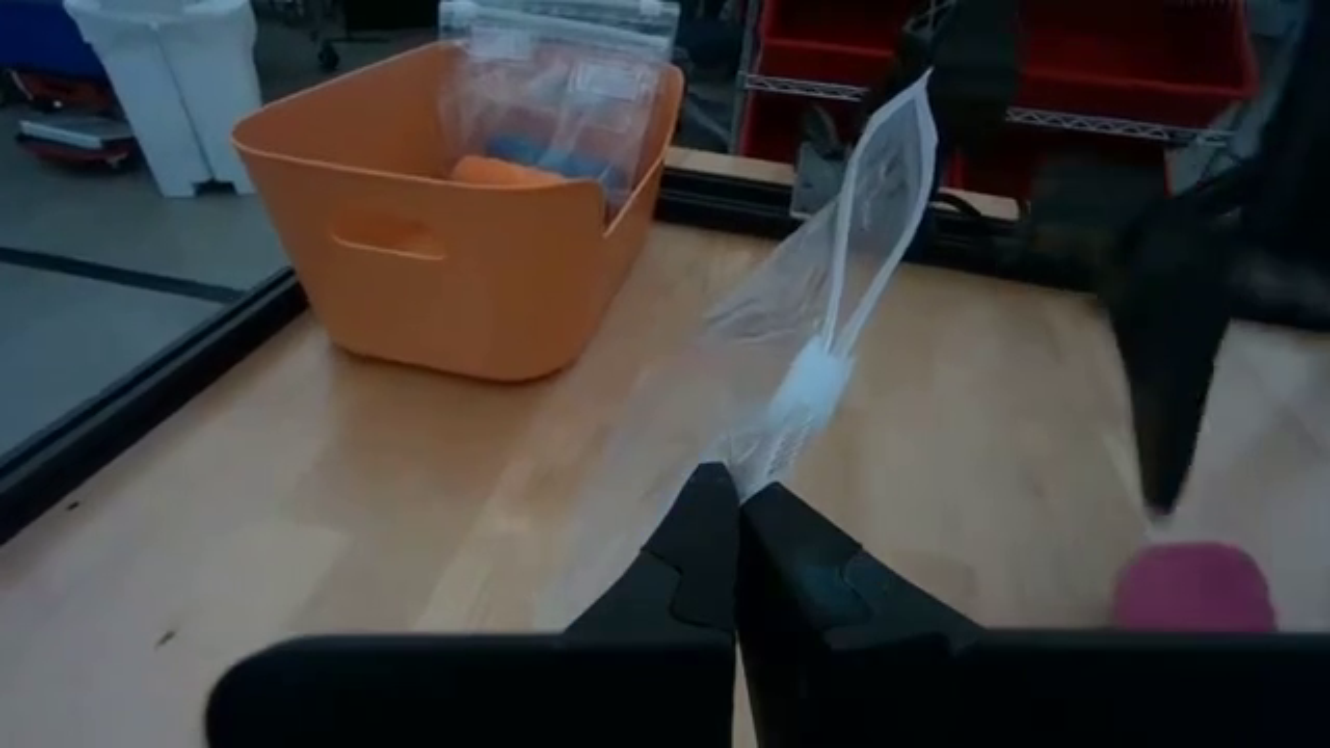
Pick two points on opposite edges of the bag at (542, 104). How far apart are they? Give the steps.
Real size ≈ 15.8 cm
Edges: (441, 104), (653, 104)
Size in pixels = 653 - 441 = 212 px
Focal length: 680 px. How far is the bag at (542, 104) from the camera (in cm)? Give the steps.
Distance = focal length · real size / size in pixels = 680 · 15.8 / 212 = 50.7 cm
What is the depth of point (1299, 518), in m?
0.333
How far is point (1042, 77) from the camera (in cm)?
163.5
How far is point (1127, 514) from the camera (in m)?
0.327
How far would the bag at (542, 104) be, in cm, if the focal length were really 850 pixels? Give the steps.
Distance = focal length · real size / size in pixels = 850 · 15.8 / 212 = 63.3 cm
